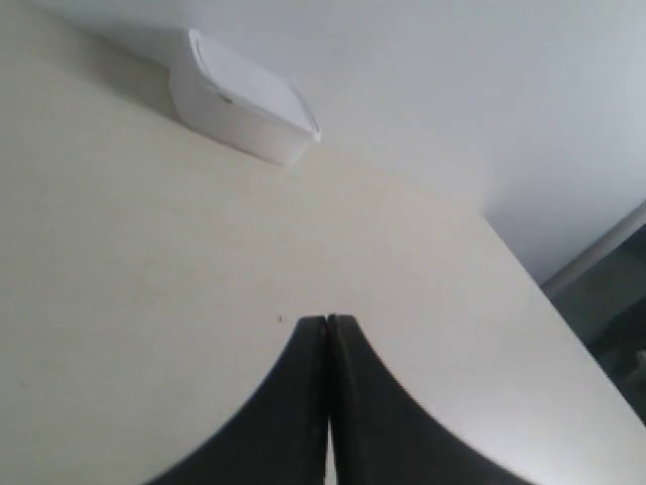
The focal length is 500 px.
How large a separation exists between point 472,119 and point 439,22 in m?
0.216

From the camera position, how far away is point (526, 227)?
1199 millimetres

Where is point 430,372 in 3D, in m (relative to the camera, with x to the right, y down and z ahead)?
(0.116, 0.161, 0.530)

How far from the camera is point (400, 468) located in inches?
2.39

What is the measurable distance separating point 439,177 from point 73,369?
31.56 inches

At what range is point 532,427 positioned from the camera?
0.582 m

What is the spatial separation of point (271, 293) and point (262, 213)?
11.9cm

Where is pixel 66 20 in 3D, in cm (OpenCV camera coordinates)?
(-29.2, -22.8, 57.4)

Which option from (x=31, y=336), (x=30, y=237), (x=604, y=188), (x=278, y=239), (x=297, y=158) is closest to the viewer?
(x=31, y=336)

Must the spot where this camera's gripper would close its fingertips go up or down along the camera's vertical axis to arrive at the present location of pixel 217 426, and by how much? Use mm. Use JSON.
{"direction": "down", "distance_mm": 101}

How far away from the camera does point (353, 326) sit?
0.106 m

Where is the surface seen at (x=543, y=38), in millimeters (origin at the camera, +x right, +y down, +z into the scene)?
(356, -290, 803)

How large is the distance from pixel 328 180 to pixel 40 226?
440mm

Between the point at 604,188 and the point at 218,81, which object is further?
the point at 604,188

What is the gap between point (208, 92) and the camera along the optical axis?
0.557 m

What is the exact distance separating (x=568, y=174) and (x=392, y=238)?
587 millimetres

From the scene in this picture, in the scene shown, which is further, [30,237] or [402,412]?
[30,237]

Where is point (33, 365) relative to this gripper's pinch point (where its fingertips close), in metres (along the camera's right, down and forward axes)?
(-0.162, 0.049, 0.160)

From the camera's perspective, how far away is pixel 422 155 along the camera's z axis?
0.919 meters

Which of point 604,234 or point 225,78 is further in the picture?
point 604,234

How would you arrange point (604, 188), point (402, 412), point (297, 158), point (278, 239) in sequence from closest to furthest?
point (402, 412) → point (278, 239) → point (297, 158) → point (604, 188)

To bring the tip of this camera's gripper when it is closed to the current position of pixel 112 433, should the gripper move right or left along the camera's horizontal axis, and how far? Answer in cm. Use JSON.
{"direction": "left", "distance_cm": 11.8}

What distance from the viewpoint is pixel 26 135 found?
40.4 centimetres

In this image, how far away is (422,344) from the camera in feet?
1.845

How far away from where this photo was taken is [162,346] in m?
0.341

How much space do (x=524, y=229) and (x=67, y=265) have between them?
1088 millimetres

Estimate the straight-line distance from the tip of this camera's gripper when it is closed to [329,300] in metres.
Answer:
0.392
